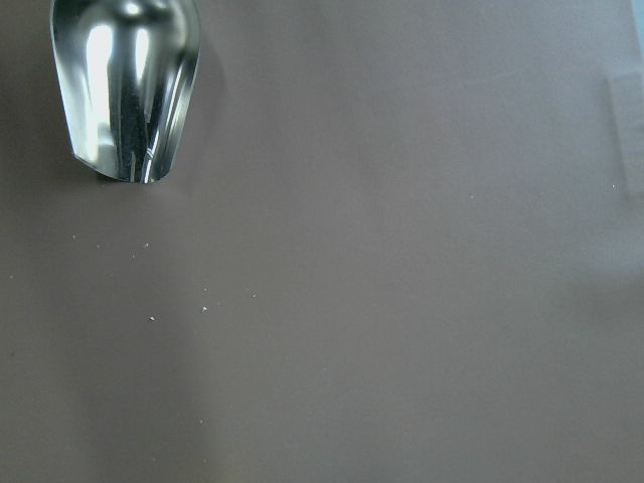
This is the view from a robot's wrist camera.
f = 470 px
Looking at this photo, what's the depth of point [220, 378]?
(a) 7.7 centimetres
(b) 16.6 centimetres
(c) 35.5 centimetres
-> c
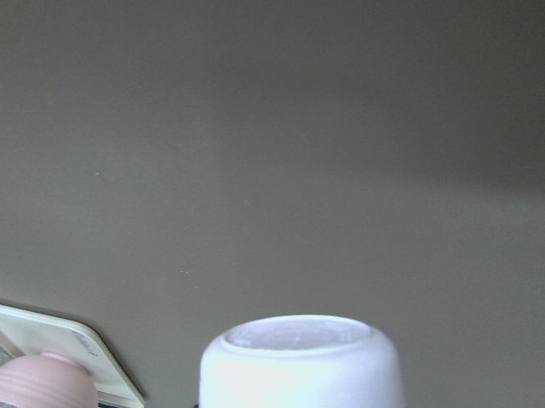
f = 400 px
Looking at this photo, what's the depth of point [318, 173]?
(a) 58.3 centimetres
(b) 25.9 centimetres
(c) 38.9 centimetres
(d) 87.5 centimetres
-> b
